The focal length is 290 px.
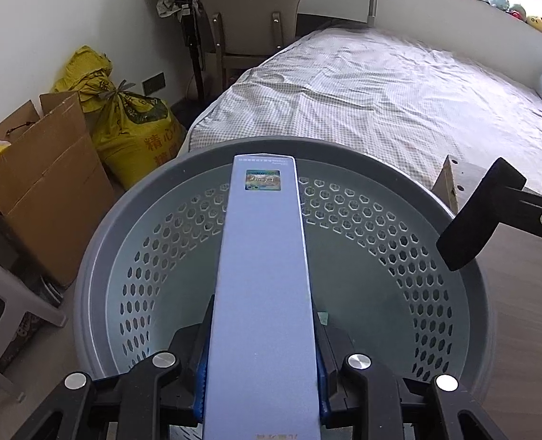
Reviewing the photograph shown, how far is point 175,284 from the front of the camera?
0.256 m

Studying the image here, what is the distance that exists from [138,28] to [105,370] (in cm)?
150.7

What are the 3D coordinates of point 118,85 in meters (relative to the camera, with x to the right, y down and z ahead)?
(-0.699, -0.644, 1.132)

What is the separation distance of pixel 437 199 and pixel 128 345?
9.72 inches

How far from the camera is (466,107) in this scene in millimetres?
634

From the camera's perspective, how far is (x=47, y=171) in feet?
2.121

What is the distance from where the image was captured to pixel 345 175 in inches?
9.95

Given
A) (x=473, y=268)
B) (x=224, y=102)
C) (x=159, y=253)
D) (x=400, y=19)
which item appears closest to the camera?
(x=473, y=268)

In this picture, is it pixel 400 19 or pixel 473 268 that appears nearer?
pixel 473 268

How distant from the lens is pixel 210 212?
0.869 ft

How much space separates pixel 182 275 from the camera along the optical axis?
262mm

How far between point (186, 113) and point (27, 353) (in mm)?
1411

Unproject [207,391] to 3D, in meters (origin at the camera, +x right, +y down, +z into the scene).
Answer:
(-0.018, 0.049, 0.072)

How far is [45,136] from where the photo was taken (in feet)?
1.971

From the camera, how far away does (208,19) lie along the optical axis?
105.9 centimetres

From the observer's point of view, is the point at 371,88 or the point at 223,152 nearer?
the point at 223,152

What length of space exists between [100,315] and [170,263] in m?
0.112

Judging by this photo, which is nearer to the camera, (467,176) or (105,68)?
(467,176)

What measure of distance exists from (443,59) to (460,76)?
237 millimetres

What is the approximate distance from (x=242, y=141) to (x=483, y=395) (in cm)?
25.0

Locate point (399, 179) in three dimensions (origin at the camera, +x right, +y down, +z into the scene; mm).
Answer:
(106, -35, 224)

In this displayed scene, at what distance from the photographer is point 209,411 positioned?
2.65 inches

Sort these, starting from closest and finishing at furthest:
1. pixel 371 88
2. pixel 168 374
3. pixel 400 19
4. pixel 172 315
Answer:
pixel 168 374 → pixel 172 315 → pixel 371 88 → pixel 400 19
